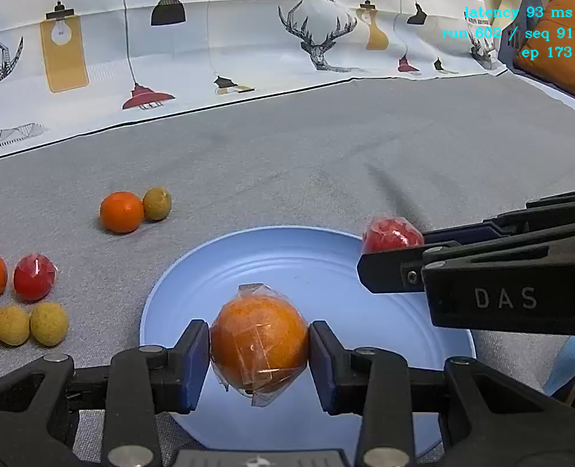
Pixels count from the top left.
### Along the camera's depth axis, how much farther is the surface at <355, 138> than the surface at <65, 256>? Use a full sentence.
Along the depth axis, the surface at <355, 138> lies beyond the surface at <65, 256> by 24.1 cm.

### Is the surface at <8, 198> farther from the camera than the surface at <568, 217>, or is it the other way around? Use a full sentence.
When the surface at <8, 198> and the surface at <568, 217> are compared by camera distance, the farther is the surface at <8, 198>.

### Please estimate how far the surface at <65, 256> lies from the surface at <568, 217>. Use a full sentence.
The straight-line distance between the surface at <65, 256> and the surface at <568, 217> is 33.0 cm.

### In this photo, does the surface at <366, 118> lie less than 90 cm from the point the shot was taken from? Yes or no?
yes

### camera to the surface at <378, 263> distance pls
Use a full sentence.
The estimated depth of the surface at <378, 263> from the camera is 17.5 cm.

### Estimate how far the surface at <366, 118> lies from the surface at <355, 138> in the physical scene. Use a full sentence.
The straight-line distance between the surface at <355, 138> and the surface at <366, 118> is 8.1 cm.

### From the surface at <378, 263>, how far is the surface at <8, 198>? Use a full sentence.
Taking depth into account, the surface at <378, 263> and the surface at <8, 198> are 35.7 cm apart.

